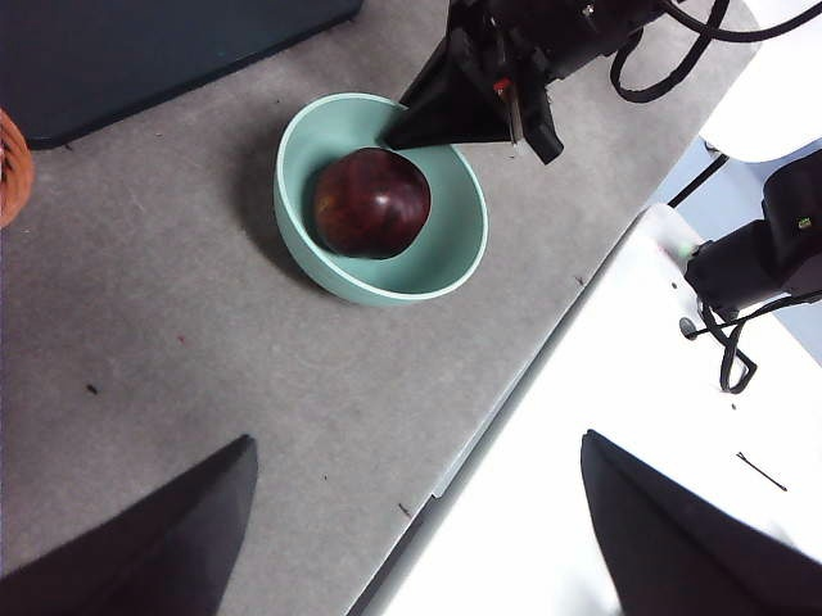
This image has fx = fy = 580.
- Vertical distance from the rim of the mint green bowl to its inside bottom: 5.0 centimetres
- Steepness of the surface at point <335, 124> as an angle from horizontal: 74°
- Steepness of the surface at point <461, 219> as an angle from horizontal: 66°
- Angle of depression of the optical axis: 55°
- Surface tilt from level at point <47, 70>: 2°
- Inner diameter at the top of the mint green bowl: 11.3 centimetres
